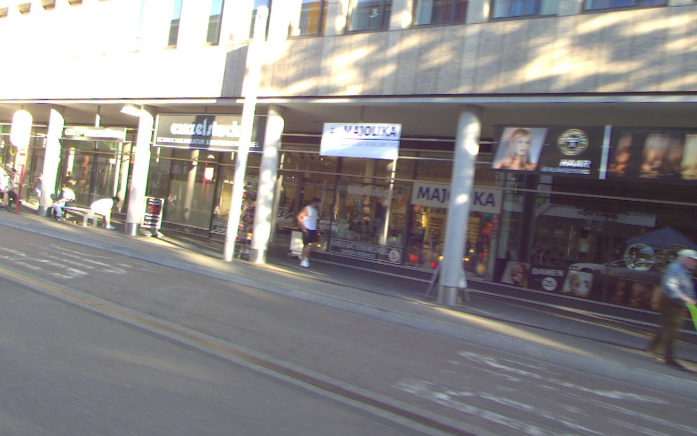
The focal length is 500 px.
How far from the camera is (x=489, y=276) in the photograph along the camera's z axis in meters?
12.6

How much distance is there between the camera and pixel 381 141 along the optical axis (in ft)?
35.9

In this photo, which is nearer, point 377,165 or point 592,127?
point 592,127

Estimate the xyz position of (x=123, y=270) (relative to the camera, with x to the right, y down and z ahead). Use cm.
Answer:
(-425, 96, 964)

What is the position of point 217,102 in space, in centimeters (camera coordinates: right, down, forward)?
(-344, -292, 1334)

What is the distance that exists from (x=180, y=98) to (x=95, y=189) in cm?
1073

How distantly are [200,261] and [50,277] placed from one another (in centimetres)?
337

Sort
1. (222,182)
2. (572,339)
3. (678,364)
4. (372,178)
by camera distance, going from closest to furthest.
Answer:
(678,364), (572,339), (372,178), (222,182)

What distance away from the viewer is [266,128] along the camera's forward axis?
1252 cm

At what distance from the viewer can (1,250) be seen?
10.4m

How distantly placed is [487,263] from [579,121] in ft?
15.4

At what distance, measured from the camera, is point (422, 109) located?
34.9 ft

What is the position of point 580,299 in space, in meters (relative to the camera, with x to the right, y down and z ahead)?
(5.37, 1.81, 11.41)

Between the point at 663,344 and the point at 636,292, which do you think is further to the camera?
the point at 636,292

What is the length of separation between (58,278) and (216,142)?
20.4 ft

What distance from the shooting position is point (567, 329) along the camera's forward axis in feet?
28.6

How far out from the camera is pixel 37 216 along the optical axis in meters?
18.2

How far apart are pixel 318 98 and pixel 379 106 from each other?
1.46 metres

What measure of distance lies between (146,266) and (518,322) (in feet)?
24.5

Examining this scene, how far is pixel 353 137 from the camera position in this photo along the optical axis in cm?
1133

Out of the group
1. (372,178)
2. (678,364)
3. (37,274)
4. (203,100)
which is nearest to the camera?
(678,364)

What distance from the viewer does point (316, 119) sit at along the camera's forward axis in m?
13.6

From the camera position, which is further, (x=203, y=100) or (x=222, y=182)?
(x=222, y=182)
